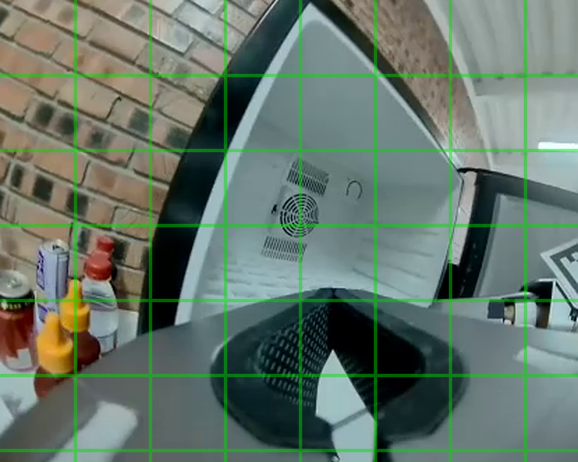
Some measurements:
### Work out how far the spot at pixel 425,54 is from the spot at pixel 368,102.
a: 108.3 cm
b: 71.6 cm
a

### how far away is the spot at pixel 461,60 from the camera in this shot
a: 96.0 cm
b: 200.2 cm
a

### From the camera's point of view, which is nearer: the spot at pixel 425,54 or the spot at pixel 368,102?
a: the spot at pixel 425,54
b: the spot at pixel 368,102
b

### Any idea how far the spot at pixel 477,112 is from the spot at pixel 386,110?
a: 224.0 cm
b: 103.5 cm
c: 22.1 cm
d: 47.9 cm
a

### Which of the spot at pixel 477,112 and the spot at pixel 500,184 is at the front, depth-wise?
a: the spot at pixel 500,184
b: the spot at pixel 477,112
a

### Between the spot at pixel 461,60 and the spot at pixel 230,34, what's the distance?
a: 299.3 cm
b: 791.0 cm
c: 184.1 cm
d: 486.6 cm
c

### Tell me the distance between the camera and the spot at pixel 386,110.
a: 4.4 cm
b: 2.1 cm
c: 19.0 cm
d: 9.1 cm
c

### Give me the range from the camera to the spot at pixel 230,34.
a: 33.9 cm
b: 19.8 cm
a

